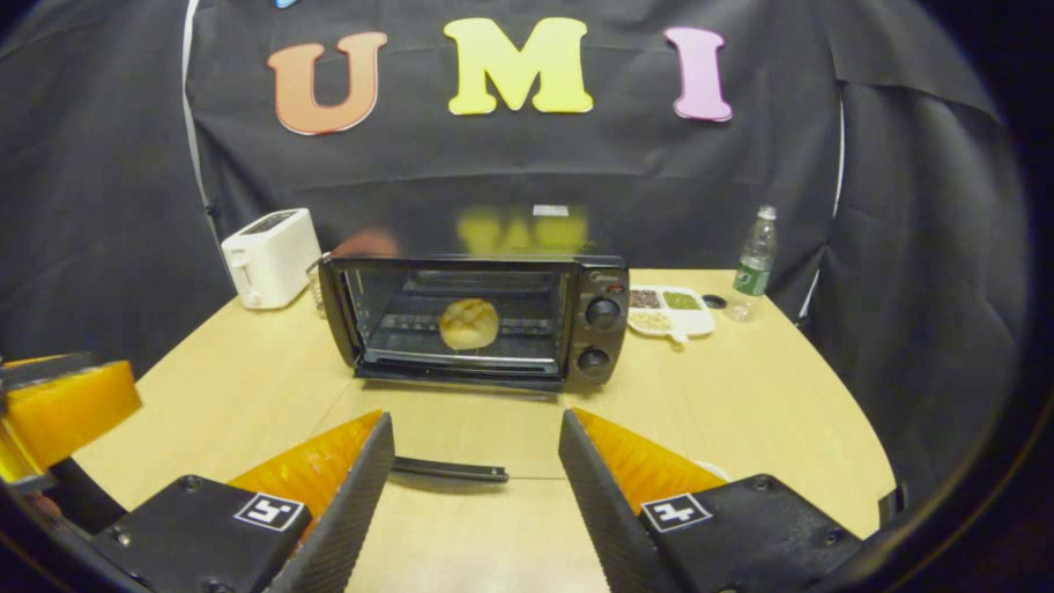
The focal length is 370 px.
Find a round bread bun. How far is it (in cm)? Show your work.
Pixel: (469, 319)
Endpoints: (439, 324), (498, 324)
Apparent span = 498 − 439 = 59 px
True span ≈ 7.3 cm
Distance = focal length × true span ÷ apparent span = 370 × 7.3 ÷ 59 = 45.8 cm
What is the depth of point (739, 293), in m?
0.502
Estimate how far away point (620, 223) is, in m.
0.861
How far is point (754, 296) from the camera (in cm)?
48.3
